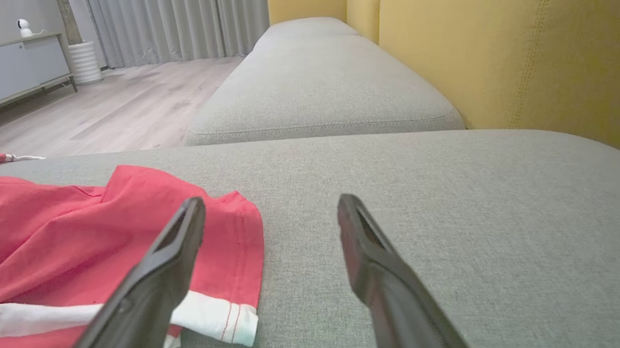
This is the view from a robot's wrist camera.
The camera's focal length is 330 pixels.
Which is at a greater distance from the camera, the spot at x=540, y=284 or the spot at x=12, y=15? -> spot at x=12, y=15
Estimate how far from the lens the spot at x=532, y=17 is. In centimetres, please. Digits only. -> 51.6
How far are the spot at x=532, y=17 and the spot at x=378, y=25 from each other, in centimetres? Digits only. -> 115.8
